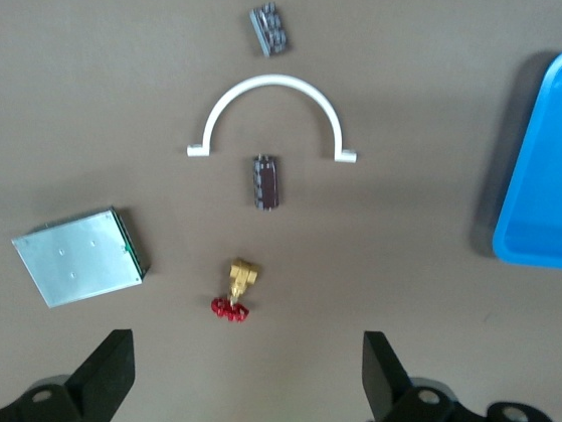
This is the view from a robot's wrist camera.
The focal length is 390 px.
Operator: What does the silver plate measure across (inches)? Just the number.
Robot: 5.3
Operator: From where this photo was taken, how far away is the silver plate (inches)? Just the number.
Robot: 18.6
